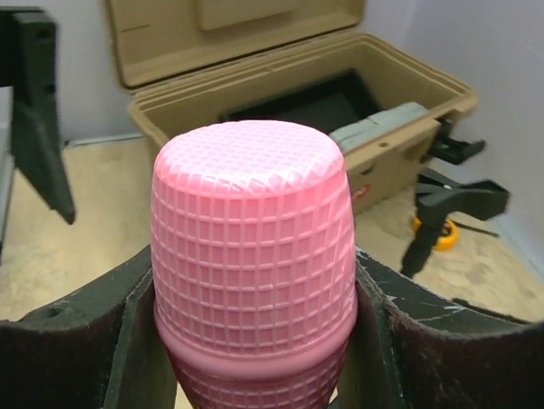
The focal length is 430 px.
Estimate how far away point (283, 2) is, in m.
0.632
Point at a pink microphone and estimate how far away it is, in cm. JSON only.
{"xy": [253, 260], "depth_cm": 7.4}
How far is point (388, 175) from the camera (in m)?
0.613
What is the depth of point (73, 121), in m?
0.771
